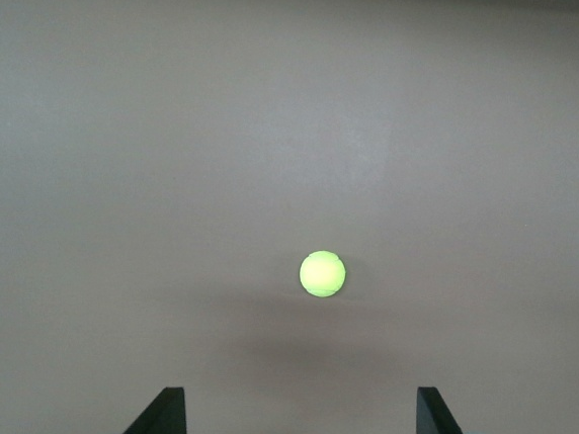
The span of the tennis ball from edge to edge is 6.5 cm.
